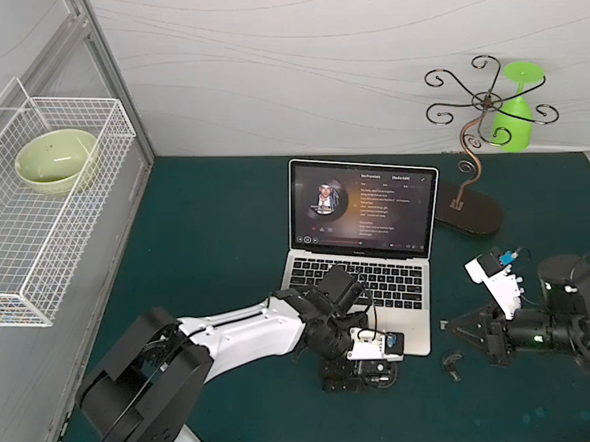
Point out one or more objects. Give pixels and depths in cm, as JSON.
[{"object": "black mouse battery cover", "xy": [450, 361], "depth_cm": 89.5}, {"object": "brown copper cup holder stand", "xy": [481, 110], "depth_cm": 88.4}, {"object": "green ceramic bowl", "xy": [51, 162], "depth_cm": 74.9}, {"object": "white wire basket", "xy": [42, 173], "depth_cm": 72.0}, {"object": "green plastic goblet", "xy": [515, 118], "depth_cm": 85.8}]
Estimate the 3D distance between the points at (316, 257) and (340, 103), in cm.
38.3
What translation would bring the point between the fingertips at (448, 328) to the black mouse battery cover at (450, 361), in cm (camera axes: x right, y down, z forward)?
3.7, 11.1, 18.1
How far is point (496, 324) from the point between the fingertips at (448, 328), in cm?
11.0
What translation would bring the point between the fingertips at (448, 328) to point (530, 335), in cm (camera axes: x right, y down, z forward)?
9.0, -1.6, -9.4
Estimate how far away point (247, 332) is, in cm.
55.0
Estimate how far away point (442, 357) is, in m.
0.895
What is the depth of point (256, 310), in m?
0.593
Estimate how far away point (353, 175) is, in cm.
97.6
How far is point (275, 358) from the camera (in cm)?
61.8
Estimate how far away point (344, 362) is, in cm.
78.0
